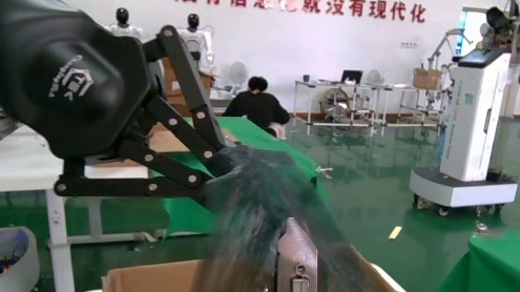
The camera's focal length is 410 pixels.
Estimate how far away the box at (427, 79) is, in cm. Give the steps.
Physical size ~ 36.4 cm
Edge pixels: (413, 79), (440, 79)
Size in the image = 440 - 413 = 27 px
Distance from the camera = focal length * physical size / size in the image = 410 * 36.4 / 27 = 552.7 cm
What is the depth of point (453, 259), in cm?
236.1
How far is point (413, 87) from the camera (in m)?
5.661
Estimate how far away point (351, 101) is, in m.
5.639
